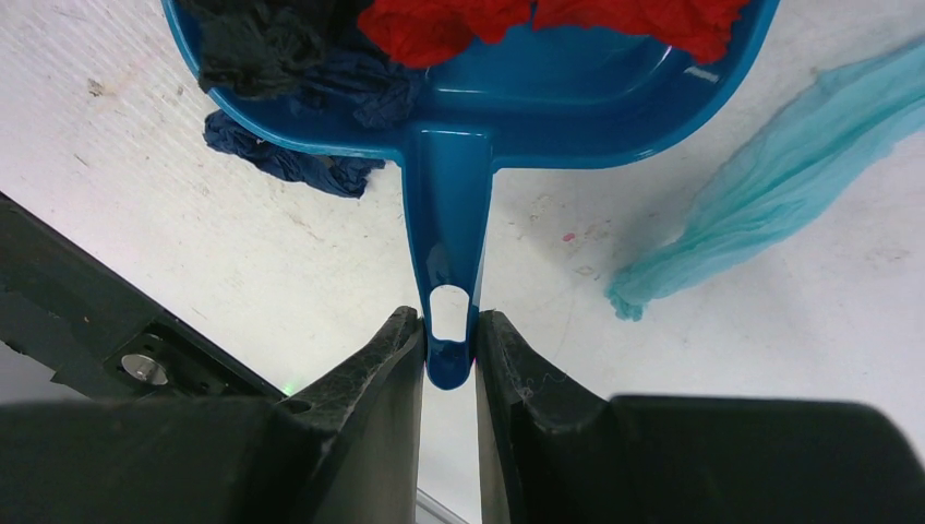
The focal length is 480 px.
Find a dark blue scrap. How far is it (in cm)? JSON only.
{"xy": [293, 166], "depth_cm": 18.4}
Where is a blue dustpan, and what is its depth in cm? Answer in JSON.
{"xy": [563, 98], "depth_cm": 12.0}
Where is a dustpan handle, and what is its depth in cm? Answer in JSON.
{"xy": [447, 161], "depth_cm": 10.8}
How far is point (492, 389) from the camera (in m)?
0.08
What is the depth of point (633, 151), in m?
0.10
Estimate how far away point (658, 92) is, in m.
0.11
